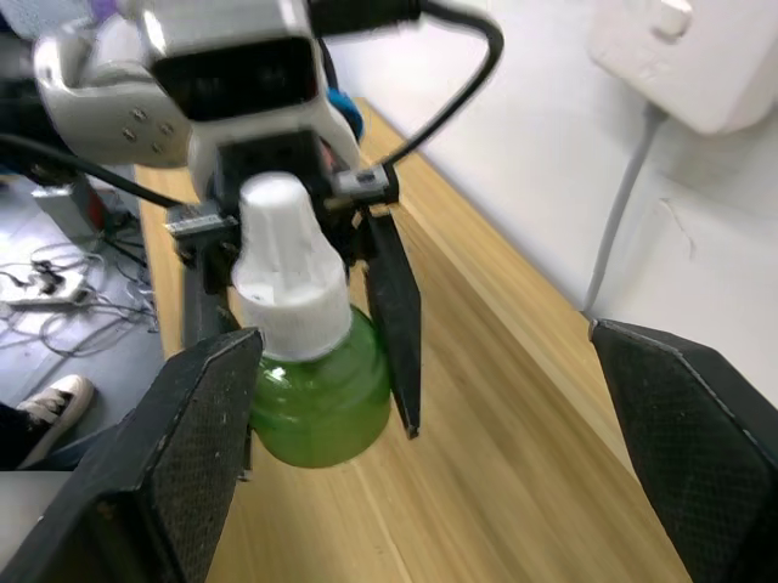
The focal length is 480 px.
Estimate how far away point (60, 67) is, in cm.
19.7
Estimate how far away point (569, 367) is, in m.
0.30
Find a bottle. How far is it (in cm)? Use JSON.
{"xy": [320, 407], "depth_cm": 12.0}
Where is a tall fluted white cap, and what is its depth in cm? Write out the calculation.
Position in the image: (289, 284)
Edges: (262, 174), (310, 358)
Apparent span = sqrt((310 - 262)^2 + (358 - 174)^2) = 190 px
True span: about 4.5 cm
Depth = focal length * true span / apparent span = 480 * 4.5 / 190 = 11.4 cm
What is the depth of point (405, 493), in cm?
25.5
